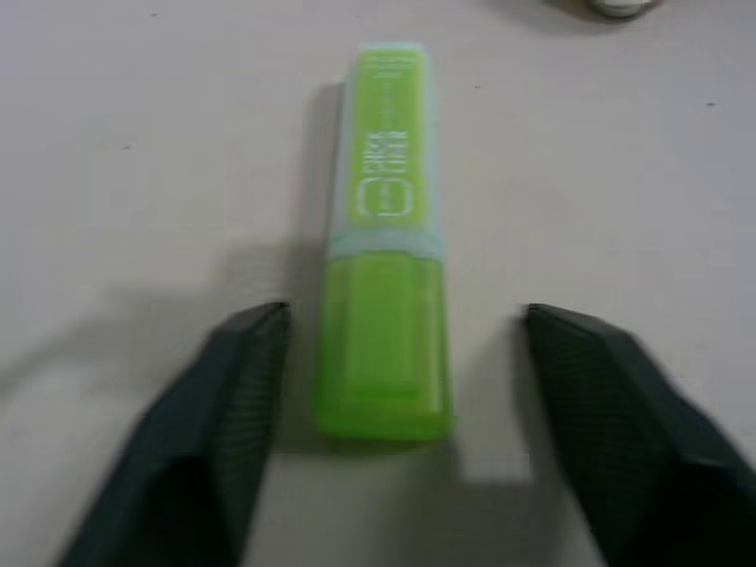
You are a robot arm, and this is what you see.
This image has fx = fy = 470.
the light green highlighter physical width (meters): 0.023
